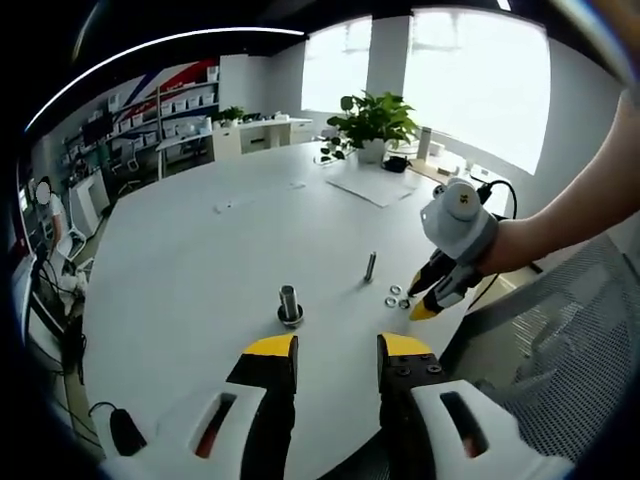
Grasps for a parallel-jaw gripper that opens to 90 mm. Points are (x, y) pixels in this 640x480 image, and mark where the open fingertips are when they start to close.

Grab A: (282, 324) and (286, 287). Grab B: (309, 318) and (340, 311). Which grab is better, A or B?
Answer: A

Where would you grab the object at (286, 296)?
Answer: [[274, 307], [304, 303]]

